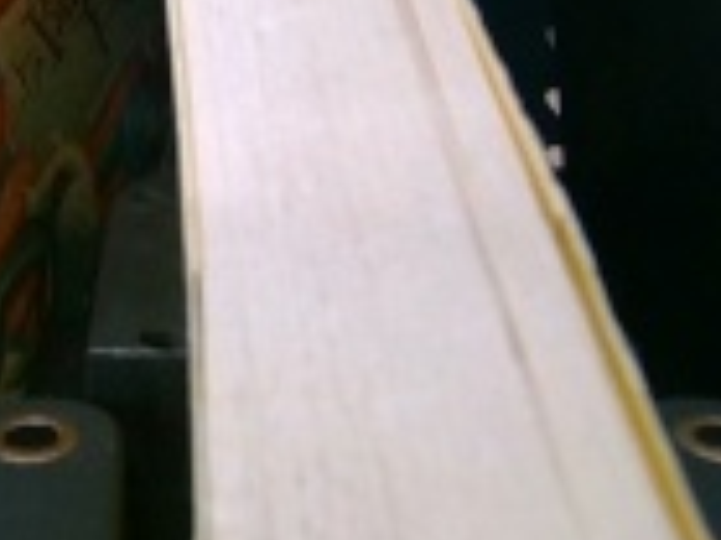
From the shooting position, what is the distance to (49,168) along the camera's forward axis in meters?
0.137

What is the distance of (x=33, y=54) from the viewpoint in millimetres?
130

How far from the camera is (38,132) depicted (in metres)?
0.133

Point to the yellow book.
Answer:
(412, 345)

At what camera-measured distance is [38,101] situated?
13.3 cm
